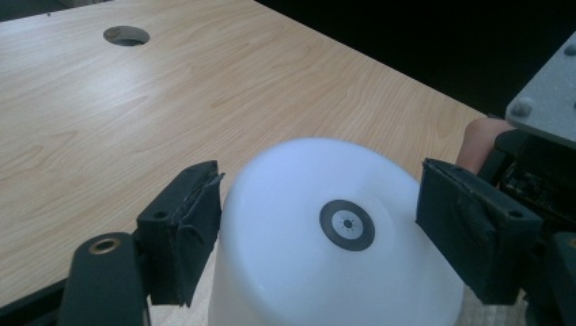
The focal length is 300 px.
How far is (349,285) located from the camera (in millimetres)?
82

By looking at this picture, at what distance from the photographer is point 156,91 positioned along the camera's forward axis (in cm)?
29.5

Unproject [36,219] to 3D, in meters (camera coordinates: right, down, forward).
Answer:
(-0.161, 0.037, 0.187)

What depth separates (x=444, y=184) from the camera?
7.8 cm

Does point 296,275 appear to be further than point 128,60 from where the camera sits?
No

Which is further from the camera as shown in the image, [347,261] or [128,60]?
[128,60]

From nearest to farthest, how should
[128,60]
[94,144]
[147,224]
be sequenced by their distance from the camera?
1. [147,224]
2. [94,144]
3. [128,60]

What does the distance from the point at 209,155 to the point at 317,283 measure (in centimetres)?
19.5

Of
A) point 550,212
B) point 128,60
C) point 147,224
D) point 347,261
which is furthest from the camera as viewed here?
point 128,60

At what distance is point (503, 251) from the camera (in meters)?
0.06

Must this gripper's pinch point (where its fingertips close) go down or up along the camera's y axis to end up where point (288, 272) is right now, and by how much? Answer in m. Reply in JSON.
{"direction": "down", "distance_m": 0.024}

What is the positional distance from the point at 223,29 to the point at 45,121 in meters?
0.26

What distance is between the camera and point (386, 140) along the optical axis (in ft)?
1.10

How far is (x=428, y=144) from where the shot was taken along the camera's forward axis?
0.35m

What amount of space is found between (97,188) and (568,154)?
10.54 inches

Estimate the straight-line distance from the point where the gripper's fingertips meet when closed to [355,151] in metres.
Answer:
0.02

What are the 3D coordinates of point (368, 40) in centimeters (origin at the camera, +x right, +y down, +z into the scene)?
(16.2, -24.2, 57.8)

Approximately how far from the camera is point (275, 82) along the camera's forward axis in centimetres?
35.7

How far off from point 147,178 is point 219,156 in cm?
6.1

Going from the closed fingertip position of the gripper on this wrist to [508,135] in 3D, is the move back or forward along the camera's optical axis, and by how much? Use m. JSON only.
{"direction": "forward", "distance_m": 0.030}

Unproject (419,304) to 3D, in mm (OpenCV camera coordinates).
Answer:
(38, 41, 83)

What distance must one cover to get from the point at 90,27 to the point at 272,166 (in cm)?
36.4

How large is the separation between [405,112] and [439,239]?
0.34 metres

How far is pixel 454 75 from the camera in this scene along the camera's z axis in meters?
0.54

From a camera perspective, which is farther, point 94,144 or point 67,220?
point 94,144

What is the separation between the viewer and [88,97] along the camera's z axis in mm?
268

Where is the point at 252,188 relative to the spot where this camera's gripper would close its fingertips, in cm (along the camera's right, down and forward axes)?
(-2.2, 0.2, -1.6)
